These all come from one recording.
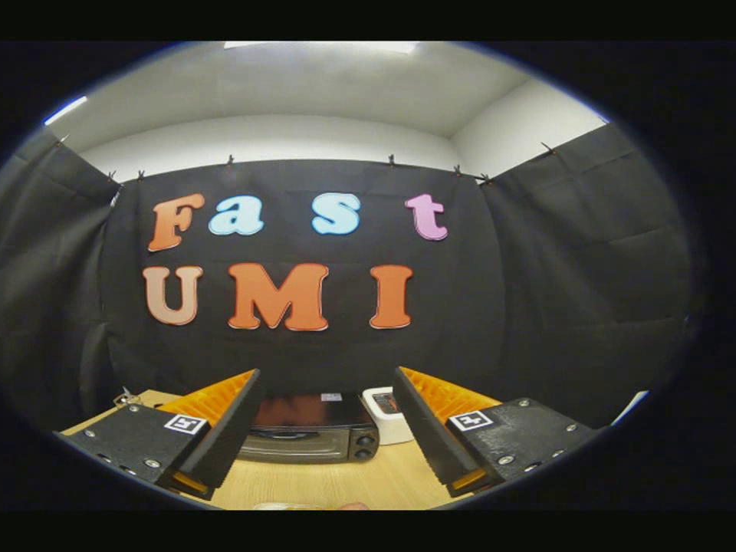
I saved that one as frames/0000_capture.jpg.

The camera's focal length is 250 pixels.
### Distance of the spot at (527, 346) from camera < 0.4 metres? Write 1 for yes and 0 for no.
0

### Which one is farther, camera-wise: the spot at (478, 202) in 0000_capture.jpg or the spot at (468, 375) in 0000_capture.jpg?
I think the spot at (478, 202) in 0000_capture.jpg.

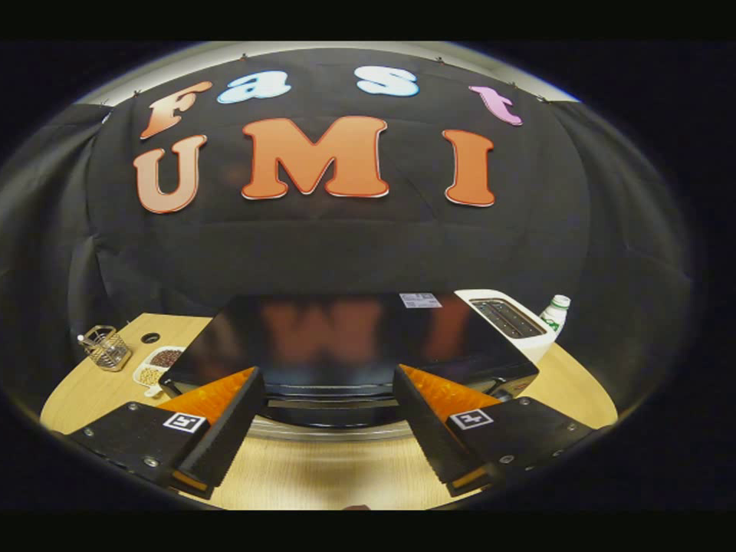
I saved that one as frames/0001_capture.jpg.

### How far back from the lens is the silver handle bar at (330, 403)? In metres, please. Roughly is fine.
Around 0.17 metres.

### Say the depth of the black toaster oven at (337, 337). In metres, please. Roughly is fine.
Estimated at 0.25 metres.

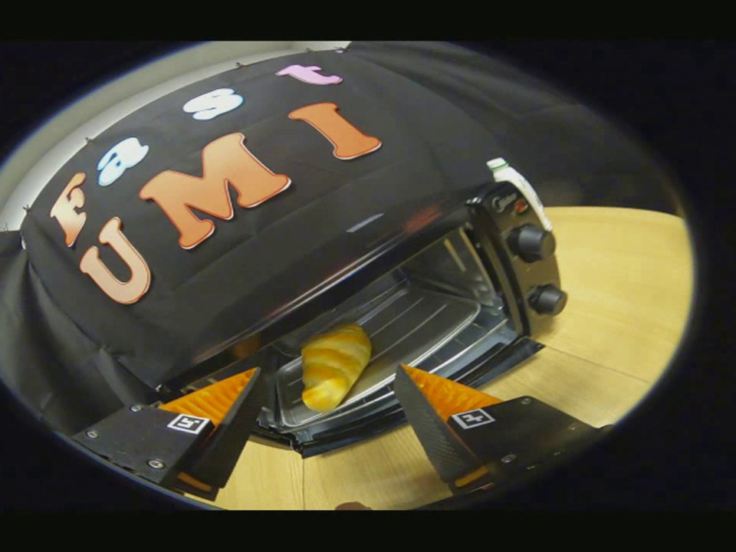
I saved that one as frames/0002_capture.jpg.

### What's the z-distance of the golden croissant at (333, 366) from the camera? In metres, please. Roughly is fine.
Estimated at 0.21 metres.

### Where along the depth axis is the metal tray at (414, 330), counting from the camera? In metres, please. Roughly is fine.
Depth: 0.25 metres.

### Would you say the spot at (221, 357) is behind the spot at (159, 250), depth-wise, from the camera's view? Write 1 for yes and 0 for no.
0

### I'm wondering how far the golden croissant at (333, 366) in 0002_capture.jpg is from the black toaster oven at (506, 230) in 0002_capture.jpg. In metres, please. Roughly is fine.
About 0.19 metres.

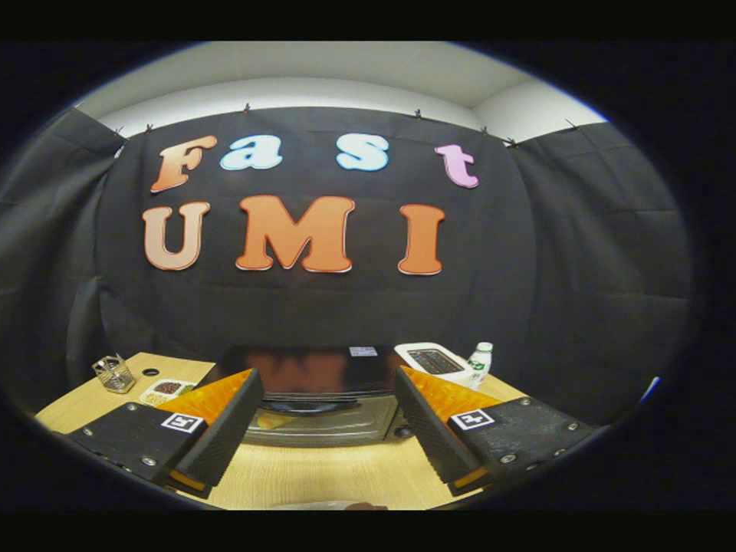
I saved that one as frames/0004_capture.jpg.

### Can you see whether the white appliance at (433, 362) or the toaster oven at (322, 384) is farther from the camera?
I'd go with the white appliance.

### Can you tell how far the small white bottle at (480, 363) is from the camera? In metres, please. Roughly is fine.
0.51 metres, roughly.

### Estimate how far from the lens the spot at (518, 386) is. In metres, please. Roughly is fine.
That's 0.91 metres.

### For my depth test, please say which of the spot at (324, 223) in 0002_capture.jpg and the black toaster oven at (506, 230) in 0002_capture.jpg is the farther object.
The spot at (324, 223) in 0002_capture.jpg, by depth.

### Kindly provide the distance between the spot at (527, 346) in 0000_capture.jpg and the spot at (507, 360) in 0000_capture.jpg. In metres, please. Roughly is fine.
roughly 0.14 metres

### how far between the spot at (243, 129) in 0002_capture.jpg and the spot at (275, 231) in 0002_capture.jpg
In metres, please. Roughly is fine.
The distance is about 0.39 metres.

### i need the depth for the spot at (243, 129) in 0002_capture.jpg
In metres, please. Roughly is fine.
I'd say 0.55 metres.

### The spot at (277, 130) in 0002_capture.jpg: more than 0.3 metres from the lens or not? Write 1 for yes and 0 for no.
1

